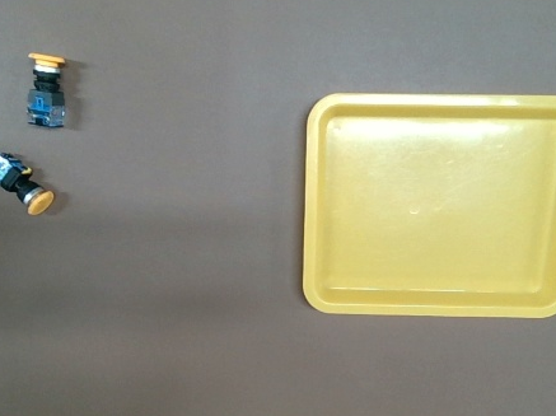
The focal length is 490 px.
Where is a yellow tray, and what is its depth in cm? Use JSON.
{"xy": [447, 201], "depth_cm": 60.8}
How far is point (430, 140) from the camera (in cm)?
59.2
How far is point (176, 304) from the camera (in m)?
0.657
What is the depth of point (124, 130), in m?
0.605
